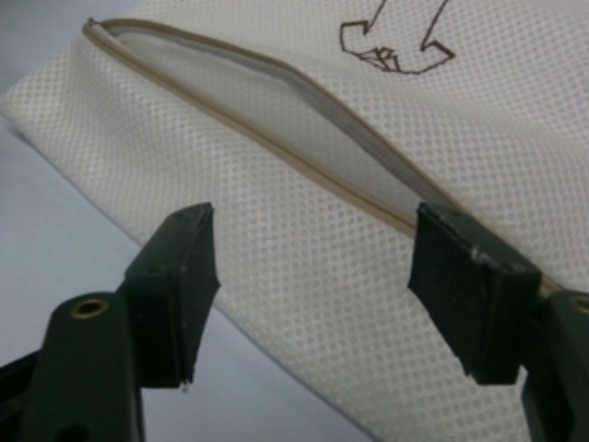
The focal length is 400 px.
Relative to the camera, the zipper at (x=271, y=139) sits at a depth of 0.17 m.
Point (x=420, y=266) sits 0.10 m from the camera.
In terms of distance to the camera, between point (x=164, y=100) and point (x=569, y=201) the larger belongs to point (x=164, y=100).
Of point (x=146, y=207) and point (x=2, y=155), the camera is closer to point (x=146, y=207).
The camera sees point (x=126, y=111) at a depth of 0.18 m.
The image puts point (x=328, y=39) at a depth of 0.21 m.
